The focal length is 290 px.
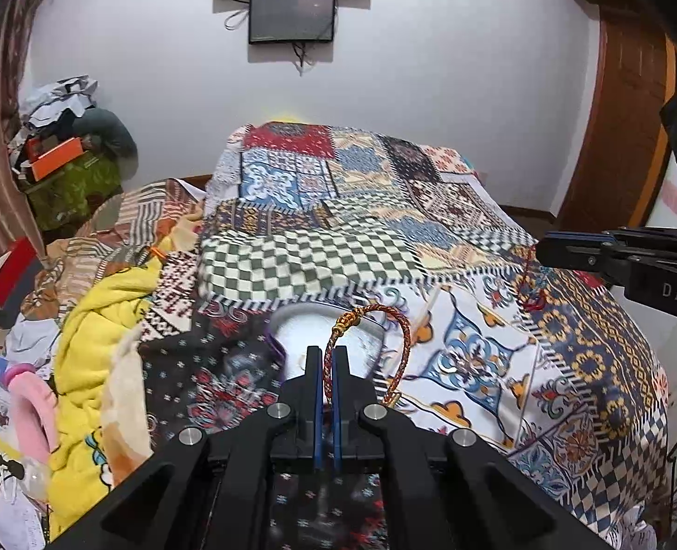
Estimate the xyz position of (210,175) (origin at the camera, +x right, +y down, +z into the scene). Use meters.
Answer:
(-0.428, -0.340, 0.857)

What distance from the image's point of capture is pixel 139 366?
0.227 meters

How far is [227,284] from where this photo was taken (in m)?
0.286

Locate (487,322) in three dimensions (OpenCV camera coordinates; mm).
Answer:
(166, 52, 283)

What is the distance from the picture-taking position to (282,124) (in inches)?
28.74

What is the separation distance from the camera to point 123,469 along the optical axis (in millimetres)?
166

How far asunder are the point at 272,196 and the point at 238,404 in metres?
0.434

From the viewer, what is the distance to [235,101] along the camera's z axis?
1.190 m

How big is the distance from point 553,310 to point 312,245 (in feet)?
1.020

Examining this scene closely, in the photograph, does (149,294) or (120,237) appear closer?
(149,294)

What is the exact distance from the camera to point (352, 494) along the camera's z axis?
15.4 cm

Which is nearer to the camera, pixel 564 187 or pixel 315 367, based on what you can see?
pixel 315 367

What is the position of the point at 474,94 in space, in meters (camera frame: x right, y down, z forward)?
(0.796, -1.053, 1.285)

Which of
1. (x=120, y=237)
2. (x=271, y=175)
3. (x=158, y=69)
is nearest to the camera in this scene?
(x=271, y=175)

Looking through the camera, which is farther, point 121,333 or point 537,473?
point 121,333

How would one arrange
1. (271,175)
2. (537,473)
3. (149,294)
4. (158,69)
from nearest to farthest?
(537,473), (149,294), (271,175), (158,69)

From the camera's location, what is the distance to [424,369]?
0.823ft

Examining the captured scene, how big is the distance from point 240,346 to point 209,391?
5.5 cm

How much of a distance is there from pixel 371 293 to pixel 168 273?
25.8 cm

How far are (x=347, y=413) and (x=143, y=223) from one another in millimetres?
938

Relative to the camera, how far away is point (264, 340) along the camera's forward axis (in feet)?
0.842

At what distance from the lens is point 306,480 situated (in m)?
0.158

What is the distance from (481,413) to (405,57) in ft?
5.146
